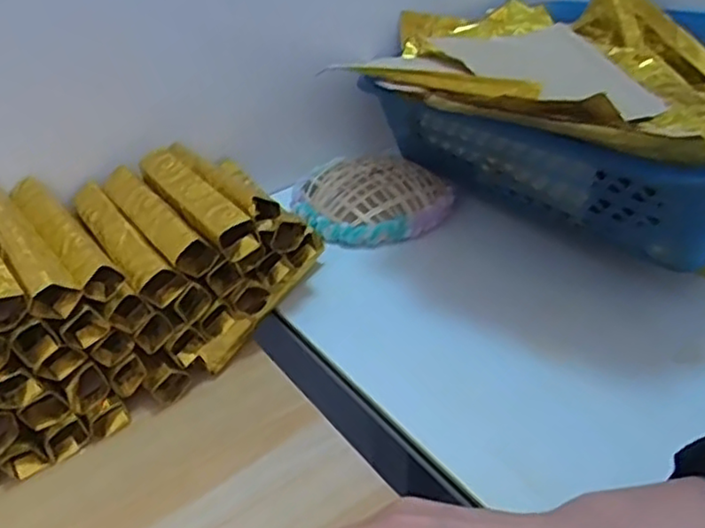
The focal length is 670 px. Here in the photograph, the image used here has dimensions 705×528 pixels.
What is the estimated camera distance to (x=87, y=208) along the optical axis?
17.24 inches

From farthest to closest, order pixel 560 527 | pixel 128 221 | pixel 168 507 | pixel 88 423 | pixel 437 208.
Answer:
pixel 437 208, pixel 128 221, pixel 88 423, pixel 168 507, pixel 560 527

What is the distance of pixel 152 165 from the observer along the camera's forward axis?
18.03 inches

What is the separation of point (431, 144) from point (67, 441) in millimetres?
332

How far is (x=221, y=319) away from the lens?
0.413m

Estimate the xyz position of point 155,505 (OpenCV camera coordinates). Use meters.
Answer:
(-0.100, 0.123, 0.338)

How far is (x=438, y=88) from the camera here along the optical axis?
0.443 metres

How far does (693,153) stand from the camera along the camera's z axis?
330 millimetres

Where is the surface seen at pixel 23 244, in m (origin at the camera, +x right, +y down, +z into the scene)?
(-0.179, -0.011, 0.360)

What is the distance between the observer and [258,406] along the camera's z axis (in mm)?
398

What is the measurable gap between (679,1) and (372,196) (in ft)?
1.012

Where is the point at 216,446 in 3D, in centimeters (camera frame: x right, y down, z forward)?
(-7.5, 10.1, 36.8)

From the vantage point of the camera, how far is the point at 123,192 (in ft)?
1.434

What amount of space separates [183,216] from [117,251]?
4.4 cm

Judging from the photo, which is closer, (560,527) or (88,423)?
(560,527)

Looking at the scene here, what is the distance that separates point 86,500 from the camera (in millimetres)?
341

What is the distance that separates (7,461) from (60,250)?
0.116 metres

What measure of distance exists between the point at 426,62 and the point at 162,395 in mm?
332

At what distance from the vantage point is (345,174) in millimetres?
527

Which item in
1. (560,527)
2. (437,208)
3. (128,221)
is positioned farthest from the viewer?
(437,208)

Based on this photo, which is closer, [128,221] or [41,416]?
[41,416]

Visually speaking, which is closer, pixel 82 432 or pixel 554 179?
pixel 82 432

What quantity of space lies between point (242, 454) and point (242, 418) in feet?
0.081
